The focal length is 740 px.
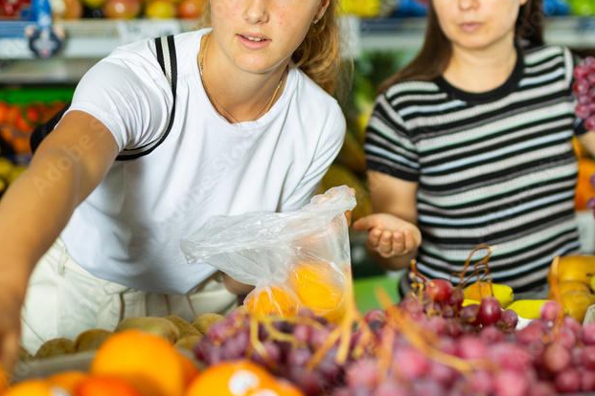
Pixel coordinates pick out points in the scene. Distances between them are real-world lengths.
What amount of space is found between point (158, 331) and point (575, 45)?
2.62m

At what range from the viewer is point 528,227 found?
2.00 metres

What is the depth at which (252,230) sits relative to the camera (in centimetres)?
127

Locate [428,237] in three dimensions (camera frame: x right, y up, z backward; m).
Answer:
(0.37, -0.11, -2.05)

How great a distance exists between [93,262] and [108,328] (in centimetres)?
15

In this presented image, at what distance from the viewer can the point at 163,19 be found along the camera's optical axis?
2.55 meters

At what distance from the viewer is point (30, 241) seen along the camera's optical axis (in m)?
0.83

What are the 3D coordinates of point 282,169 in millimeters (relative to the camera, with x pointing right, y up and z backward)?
(-33, 62, -1600)

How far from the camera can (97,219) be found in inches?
61.4

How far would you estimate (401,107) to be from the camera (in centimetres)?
199

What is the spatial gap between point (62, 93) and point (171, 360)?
216 centimetres

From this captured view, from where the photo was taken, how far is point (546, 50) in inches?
82.6

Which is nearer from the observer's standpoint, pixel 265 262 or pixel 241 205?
pixel 265 262

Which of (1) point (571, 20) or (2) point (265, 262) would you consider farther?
(1) point (571, 20)

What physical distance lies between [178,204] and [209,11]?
0.48 m

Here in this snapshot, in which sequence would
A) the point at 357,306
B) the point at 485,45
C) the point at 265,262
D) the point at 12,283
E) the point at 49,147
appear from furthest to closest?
the point at 357,306, the point at 485,45, the point at 265,262, the point at 49,147, the point at 12,283

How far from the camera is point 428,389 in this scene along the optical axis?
69 centimetres

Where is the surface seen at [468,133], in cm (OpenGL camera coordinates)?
(46, 17, -198)

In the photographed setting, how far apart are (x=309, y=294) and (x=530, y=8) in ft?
4.27

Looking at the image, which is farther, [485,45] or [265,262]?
[485,45]

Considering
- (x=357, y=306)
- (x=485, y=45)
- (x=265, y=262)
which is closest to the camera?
(x=265, y=262)

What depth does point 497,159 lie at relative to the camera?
198 cm

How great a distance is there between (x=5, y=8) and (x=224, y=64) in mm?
1213
